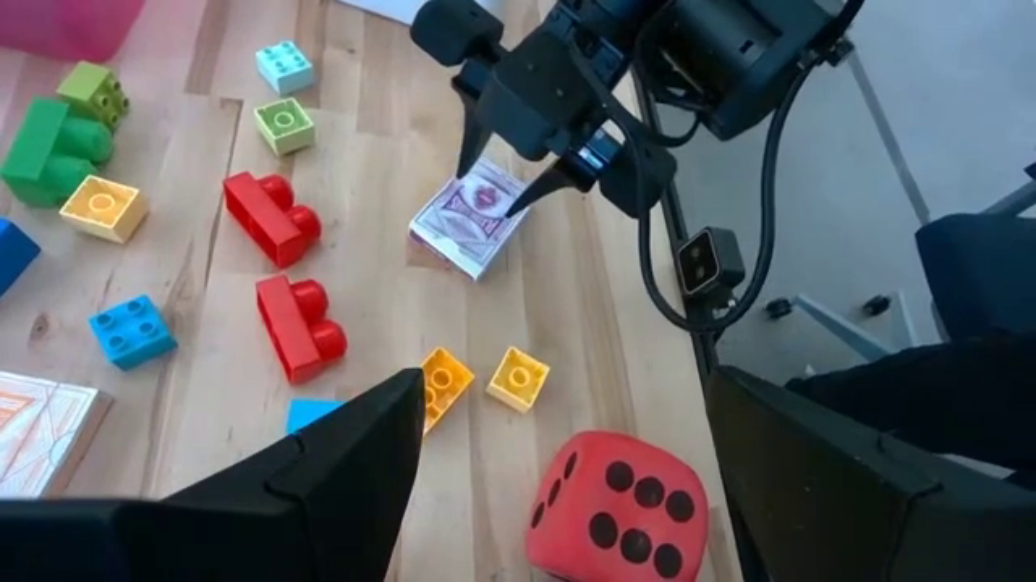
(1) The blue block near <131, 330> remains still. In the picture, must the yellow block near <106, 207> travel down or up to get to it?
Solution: down
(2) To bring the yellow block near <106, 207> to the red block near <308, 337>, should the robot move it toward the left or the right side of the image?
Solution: right
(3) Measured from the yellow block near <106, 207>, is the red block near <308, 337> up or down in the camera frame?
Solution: down
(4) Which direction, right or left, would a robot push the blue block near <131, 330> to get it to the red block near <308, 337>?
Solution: right
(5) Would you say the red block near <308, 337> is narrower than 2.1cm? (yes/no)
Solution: no
